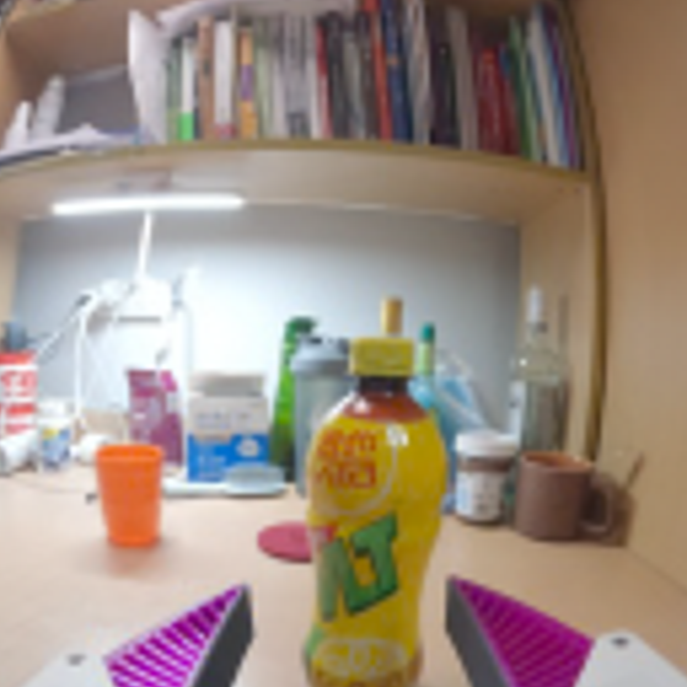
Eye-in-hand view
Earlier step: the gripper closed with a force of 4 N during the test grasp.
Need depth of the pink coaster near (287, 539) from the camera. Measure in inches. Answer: 18.0
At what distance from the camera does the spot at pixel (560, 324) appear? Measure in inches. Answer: 25.7
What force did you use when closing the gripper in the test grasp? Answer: I used a force of 4 N in the test grasp.
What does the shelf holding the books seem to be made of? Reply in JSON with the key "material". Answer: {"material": "wood"}
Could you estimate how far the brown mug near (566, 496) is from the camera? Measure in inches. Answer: 18.5
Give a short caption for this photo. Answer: Gripper facing a bottle on a cluttered desk
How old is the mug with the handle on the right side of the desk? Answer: Can't tell from the photo.
